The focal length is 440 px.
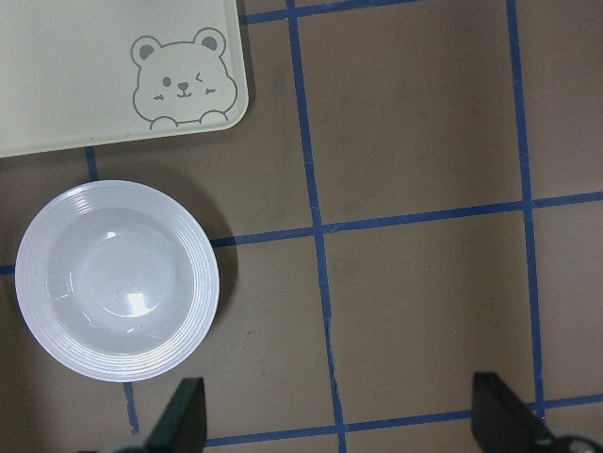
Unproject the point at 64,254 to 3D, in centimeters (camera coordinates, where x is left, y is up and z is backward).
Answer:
(26.4, -3.1, -48.4)

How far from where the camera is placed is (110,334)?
1.629 feet

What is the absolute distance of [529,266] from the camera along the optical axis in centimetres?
49.7

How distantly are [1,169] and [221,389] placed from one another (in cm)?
35.6

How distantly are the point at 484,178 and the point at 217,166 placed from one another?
29.9 centimetres

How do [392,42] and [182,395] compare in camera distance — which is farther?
[392,42]

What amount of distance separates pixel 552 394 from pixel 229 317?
39.0 cm

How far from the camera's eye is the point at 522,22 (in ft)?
1.542

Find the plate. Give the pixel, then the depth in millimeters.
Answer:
[117,279], 499 millimeters

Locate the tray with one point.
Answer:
(75, 75)

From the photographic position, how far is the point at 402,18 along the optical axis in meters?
0.472

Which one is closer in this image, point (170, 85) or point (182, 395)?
point (182, 395)

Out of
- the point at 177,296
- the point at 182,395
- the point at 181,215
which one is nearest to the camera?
the point at 182,395

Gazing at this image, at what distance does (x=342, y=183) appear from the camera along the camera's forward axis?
0.491 m

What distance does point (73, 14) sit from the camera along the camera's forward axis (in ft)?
1.553

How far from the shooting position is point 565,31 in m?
0.470

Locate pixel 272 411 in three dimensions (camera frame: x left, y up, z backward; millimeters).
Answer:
(36, -218, -519)

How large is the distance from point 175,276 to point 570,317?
1.490ft

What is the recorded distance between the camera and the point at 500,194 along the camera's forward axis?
0.489 meters
